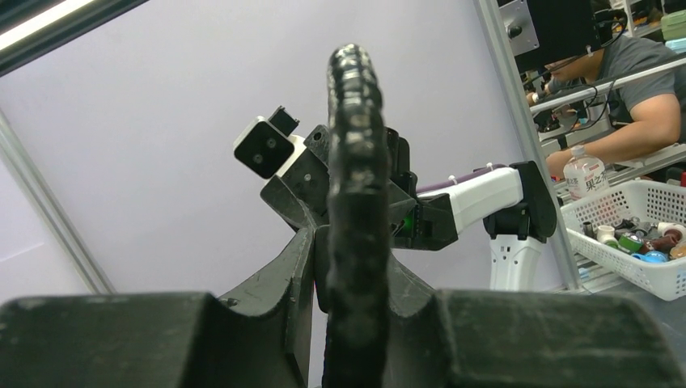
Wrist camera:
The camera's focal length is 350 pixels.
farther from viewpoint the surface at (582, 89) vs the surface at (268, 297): the surface at (582, 89)
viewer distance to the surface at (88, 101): 73.2 centimetres
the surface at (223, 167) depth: 75.7 centimetres
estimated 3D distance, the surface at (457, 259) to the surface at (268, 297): 76.8 centimetres
